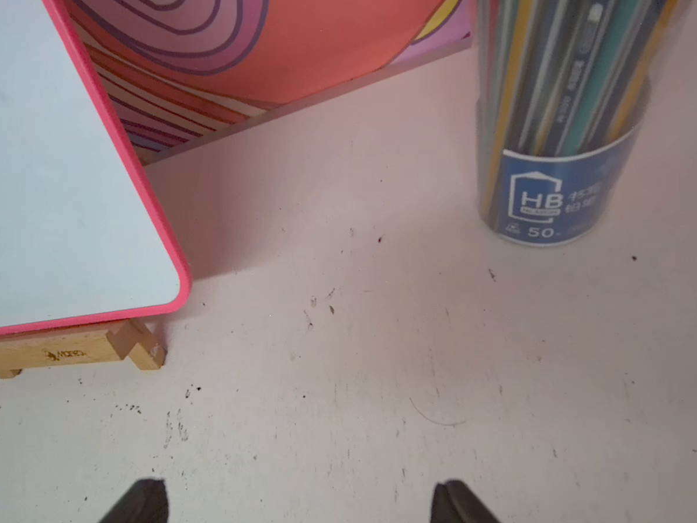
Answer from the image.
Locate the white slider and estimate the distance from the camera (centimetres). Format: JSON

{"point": null, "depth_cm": null}

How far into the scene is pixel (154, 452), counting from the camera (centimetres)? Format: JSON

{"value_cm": 23.7}

